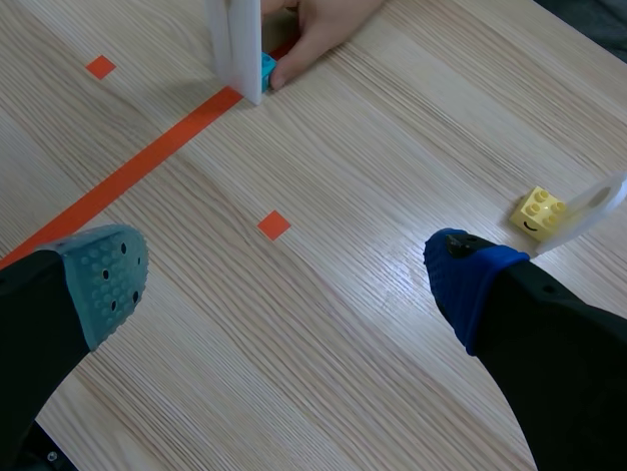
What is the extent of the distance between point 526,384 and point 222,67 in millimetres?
345

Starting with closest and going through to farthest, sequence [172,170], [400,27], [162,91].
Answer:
[172,170]
[162,91]
[400,27]

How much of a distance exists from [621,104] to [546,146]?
11.4 centimetres

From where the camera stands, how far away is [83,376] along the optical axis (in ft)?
0.89

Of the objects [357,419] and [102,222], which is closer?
[357,419]

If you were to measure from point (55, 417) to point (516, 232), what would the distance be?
0.38 m

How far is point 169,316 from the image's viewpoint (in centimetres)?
29.1

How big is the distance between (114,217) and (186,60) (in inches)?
6.49

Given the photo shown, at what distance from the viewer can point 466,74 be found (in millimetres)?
395

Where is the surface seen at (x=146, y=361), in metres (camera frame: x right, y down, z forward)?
(-0.118, 0.089, 0.279)

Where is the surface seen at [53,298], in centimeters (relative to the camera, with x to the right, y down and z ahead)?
(-5.7, 1.4, 8.6)

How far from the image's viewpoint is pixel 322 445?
27.2 centimetres

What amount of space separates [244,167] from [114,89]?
0.14m

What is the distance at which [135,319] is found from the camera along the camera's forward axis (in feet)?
0.94

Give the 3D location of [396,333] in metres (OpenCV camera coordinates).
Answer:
(0.064, 0.076, 0.303)

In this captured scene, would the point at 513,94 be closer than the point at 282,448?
No

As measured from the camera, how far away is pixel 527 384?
8.1 cm

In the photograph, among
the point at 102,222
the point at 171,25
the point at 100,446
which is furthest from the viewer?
the point at 171,25

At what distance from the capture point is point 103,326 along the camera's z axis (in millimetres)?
103

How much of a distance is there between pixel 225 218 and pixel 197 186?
0.04 metres

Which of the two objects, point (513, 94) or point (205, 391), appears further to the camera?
point (513, 94)

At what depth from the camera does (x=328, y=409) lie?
0.918 ft

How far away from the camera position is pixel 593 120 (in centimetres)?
39.0
